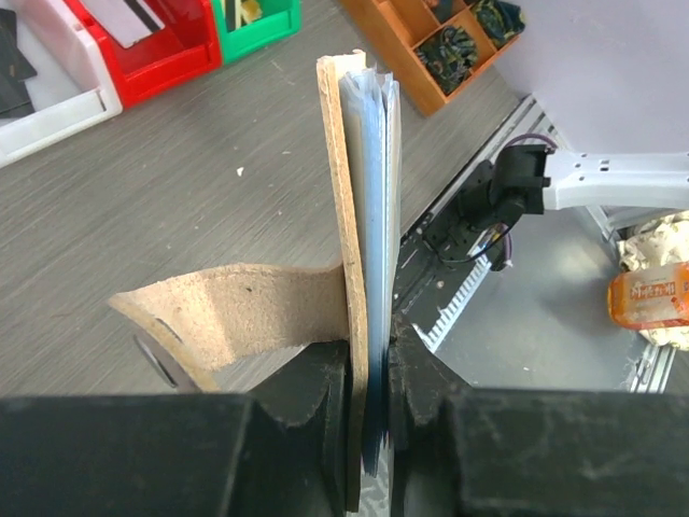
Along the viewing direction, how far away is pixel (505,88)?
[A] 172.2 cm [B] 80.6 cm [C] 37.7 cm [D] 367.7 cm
[B]
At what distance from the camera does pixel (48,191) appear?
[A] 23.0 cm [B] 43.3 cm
[B]
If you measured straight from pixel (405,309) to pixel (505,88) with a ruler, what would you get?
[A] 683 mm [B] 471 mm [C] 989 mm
[B]
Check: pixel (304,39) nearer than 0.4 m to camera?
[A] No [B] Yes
[A]
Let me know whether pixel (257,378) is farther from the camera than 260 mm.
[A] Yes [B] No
[A]
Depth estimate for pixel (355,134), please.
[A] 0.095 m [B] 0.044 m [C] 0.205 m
[A]
